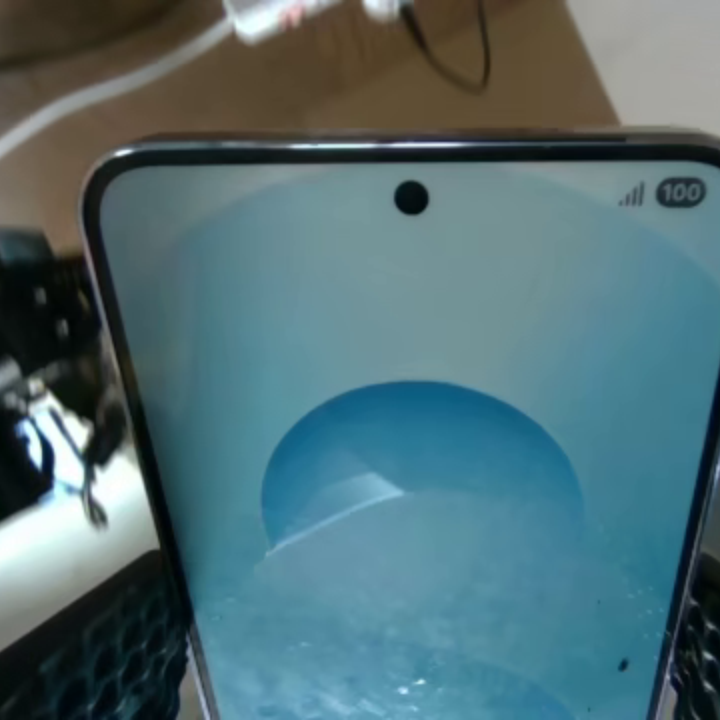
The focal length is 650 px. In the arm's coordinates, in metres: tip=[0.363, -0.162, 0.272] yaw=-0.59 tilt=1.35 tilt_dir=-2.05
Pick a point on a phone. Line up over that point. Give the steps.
Phone: pixel (435, 503)
Spot straight below the gripper: (412, 590)
Offset right in the image ≈ 0.011 m
Offset up in the image ≈ 0.011 m
Image right, in the arm's axes = (cos(yaw), sin(yaw)) = (cos(-0.59), sin(-0.59)) = (0.831, -0.556)
Image up, in the arm's axes = (-sin(yaw), cos(yaw)) = (0.556, 0.831)
Move = offset right × image right + offset up × image up = 0.011 × (0.831, -0.556) + 0.011 × (0.556, 0.831) = (0.015, 0.003) m
New position = tip + move = (0.363, -0.162) + (0.015, 0.003) = (0.378, -0.159) m
Length of the move = √(0.015² + 0.003²) = 0.015 m
Lined up to begin with (within 0.02 m)? 0.015 < 0.02, so yes
